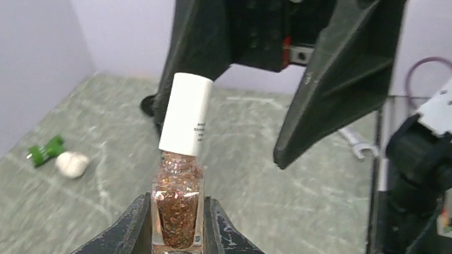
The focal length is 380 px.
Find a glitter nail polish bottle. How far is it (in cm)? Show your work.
Location: (178, 194)
Edge pixels: (158, 167), (202, 170)
Apparent span = √((202 - 158)² + (170 - 167)²) = 44 px
Real span ≈ 1.7 cm
Distance = focal length · real span / apparent span = 380 · 1.7 / 44 = 14.7 cm
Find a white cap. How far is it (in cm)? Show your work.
Location: (183, 126)
Edge pixels: (178, 153), (192, 75)
Apparent span = √((192 - 178)² + (153 - 75)²) = 79 px
Real span ≈ 3.0 cm
Distance = focal length · real span / apparent span = 380 · 3.0 / 79 = 14.4 cm
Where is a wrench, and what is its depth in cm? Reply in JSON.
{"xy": [360, 146], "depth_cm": 67.1}
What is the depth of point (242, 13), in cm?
23.5
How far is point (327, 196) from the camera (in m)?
0.60
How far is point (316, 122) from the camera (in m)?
0.18
